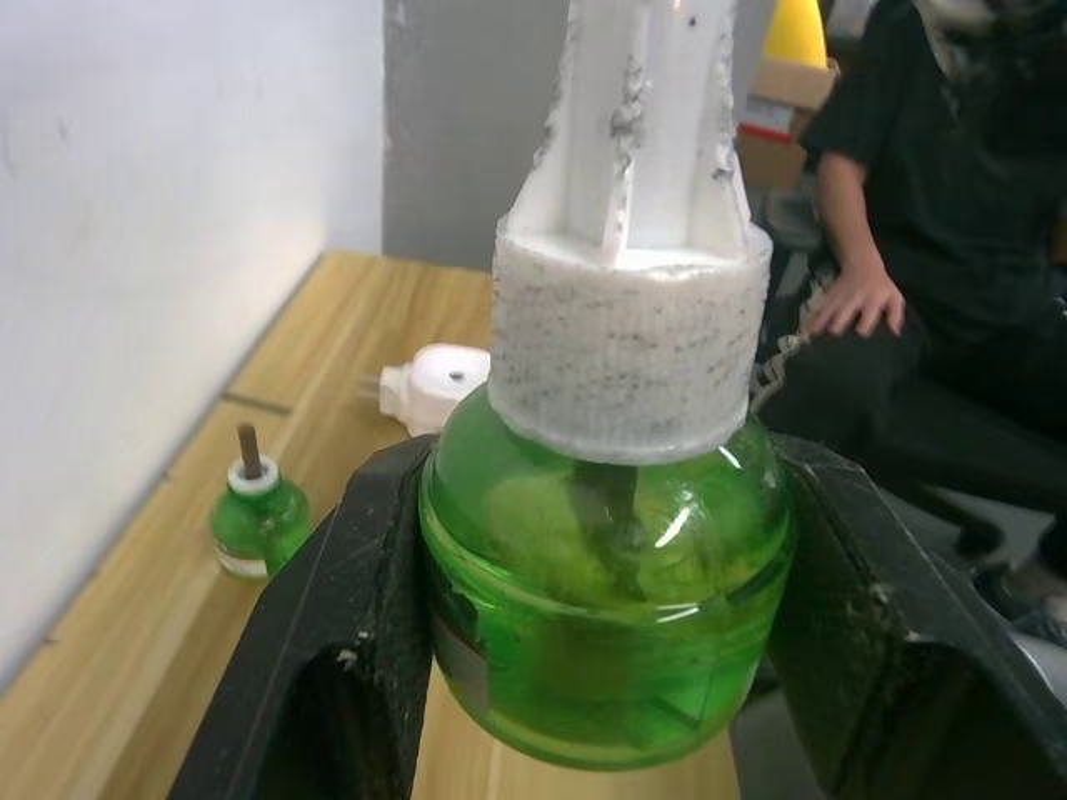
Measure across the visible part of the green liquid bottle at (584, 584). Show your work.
True size: about 3.7 cm
Endpoints: (430, 566), (776, 607)
Apparent size = sqrt((776 - 430)^2 + (607 - 566)^2) = 348 px
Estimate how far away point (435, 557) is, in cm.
6.9
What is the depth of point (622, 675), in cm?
6.7
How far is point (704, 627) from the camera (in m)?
0.066
